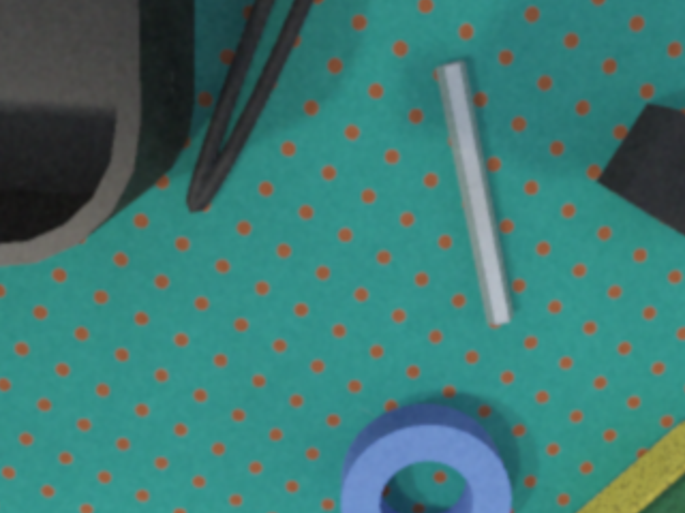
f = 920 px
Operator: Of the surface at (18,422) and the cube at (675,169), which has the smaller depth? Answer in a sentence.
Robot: The cube at (675,169) sits closer.
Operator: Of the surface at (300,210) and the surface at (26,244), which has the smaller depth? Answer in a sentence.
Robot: The surface at (26,244) sits closer.
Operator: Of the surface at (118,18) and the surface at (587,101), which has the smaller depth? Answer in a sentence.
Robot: The surface at (118,18) sits closer.
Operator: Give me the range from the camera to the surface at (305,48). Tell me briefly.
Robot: 11.4in.
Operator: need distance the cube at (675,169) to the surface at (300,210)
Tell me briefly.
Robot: ~4.6in
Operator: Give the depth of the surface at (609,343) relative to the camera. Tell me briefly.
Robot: Around 12.3in.
